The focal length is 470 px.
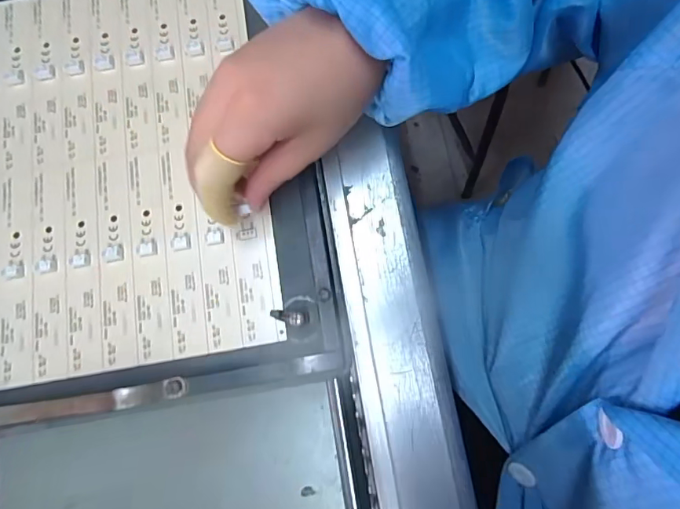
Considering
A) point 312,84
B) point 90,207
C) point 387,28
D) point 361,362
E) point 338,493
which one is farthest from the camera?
point 338,493

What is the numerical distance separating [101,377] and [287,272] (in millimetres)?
122

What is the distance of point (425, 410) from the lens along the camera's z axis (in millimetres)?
254

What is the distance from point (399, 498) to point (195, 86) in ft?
0.90

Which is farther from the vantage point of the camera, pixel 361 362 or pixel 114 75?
pixel 114 75

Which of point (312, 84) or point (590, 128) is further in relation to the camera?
point (590, 128)

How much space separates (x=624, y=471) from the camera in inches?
8.92

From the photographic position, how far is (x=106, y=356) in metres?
0.28

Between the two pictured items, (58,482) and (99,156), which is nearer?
(99,156)

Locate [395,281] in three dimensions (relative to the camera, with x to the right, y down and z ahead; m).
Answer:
(0.032, 0.014, 0.267)

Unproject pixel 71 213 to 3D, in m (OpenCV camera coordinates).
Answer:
(-0.166, -0.026, 0.294)

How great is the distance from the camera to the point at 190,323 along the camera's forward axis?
0.915 feet

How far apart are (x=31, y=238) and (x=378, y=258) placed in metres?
0.21

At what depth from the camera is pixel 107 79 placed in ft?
1.01

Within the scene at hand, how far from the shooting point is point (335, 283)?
27.9 centimetres

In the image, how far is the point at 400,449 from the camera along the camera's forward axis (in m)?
0.25

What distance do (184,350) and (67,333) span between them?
2.79 inches

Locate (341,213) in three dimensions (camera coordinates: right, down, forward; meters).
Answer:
(0.001, -0.025, 0.279)

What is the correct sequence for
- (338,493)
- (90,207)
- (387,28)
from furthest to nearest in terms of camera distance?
(338,493), (90,207), (387,28)

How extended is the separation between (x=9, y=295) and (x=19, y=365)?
4.2 cm

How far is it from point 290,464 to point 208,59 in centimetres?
30.0

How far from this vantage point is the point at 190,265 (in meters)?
0.28

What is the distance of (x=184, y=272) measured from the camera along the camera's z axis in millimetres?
284
